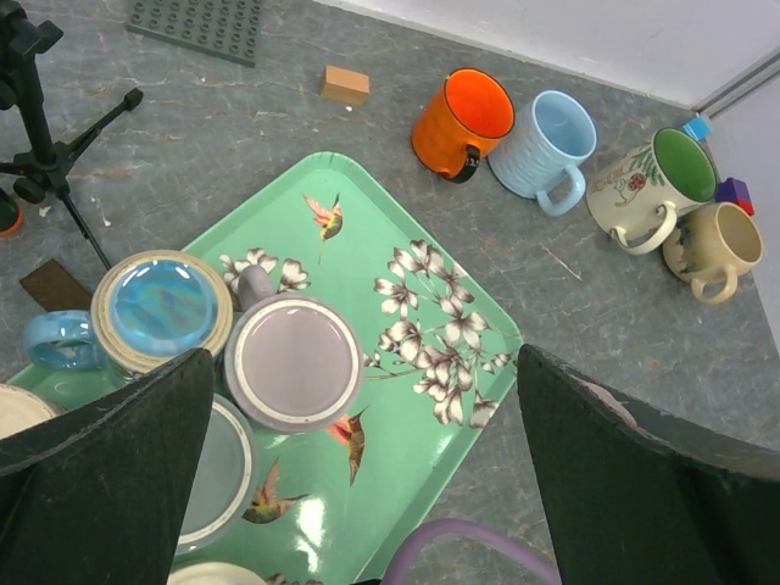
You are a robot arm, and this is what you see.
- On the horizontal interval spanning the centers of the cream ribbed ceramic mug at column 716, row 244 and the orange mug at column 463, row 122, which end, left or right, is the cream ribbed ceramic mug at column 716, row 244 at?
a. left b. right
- b
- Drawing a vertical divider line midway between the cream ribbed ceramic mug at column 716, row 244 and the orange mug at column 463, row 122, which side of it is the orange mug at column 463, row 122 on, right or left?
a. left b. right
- a
